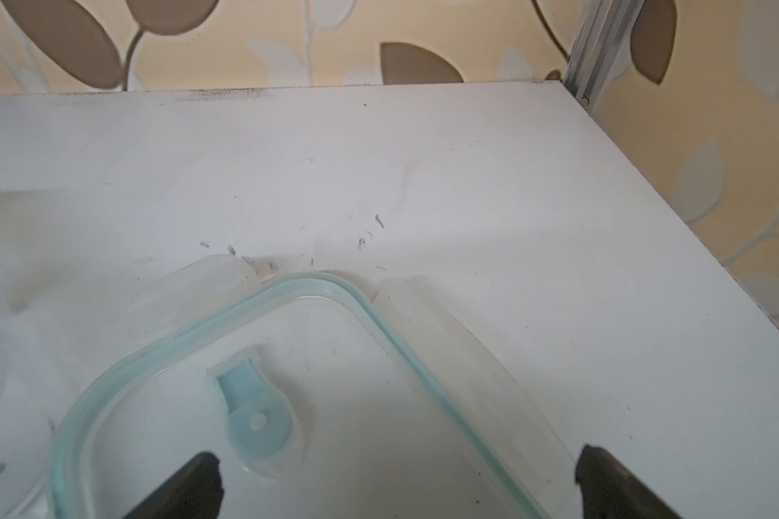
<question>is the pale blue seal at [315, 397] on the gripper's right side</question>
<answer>No.</answer>
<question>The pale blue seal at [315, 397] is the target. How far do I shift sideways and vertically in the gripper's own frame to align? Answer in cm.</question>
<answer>Left by 4.0 cm, then down by 5.0 cm.</answer>
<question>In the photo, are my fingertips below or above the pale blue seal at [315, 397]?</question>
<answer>Below.</answer>
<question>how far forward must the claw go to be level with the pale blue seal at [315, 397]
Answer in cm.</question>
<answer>7.5 cm.</answer>
